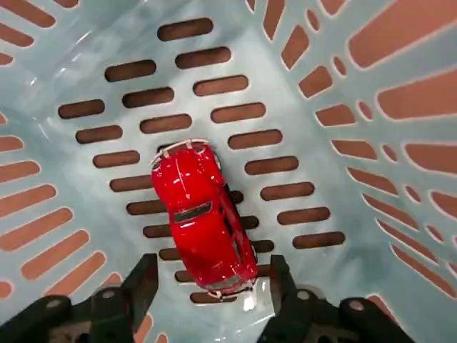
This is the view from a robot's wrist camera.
How much must you move, and which ways, to put your fingers on the blue basket near [335, 150] in cm? Roughly is fine.
7 centimeters right; 6 centimeters up; 3 centimeters forward
